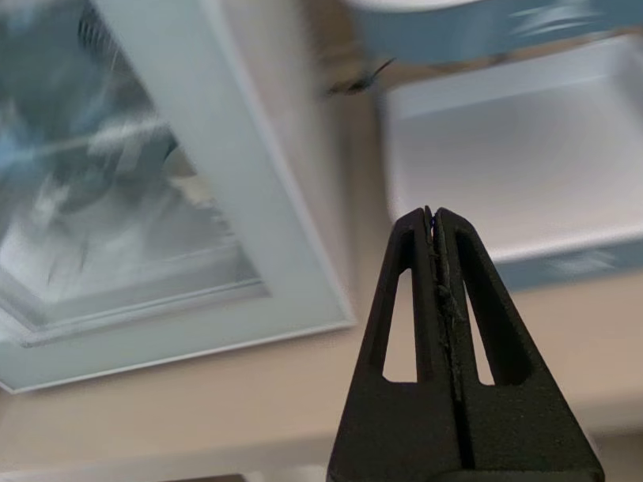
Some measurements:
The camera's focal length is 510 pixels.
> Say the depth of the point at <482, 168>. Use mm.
about 634 millimeters
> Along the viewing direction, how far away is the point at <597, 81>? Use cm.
about 67.9 centimeters
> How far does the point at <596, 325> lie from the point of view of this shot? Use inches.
about 17.6 inches
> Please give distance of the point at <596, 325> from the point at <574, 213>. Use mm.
about 146 millimeters
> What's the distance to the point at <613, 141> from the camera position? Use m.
about 0.599 meters
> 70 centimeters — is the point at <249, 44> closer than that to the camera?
yep
